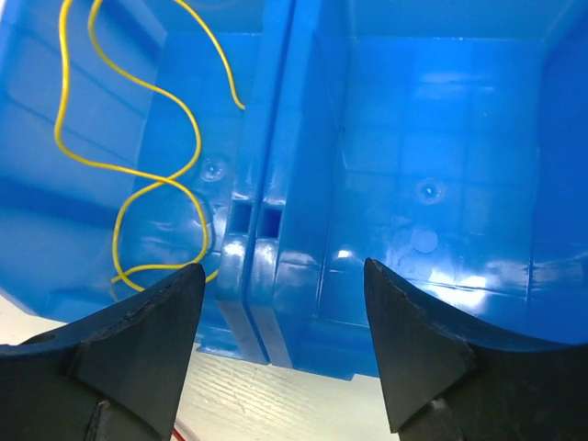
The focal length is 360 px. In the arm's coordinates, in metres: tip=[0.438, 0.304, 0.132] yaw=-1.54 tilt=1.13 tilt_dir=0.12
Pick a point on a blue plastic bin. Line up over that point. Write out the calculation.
Blue plastic bin: pixel (60, 204)
Spot straight below the gripper: (283, 269)
Offset right in the picture ≈ -0.144 m
Offset up in the picture ≈ 0.047 m
Picture right, in the arm's axes = (cos(yaw), sin(yaw)) = (cos(-1.54), sin(-1.54)) = (0.031, -1.000)
Picture up, in the arm's axes = (-sin(yaw), cos(yaw)) = (1.000, 0.031)
Move = offset right × picture right + offset up × picture up = -0.144 × (0.031, -1.000) + 0.047 × (1.000, 0.031) = (0.043, 0.145) m
Goal = tip + move = (0.438, 0.304) + (0.043, 0.145) = (0.481, 0.449) m
Length of the move = √(0.043² + 0.145²) = 0.151 m
Already lined up (within 0.02 m)? 0.151 ≥ 0.02, so no
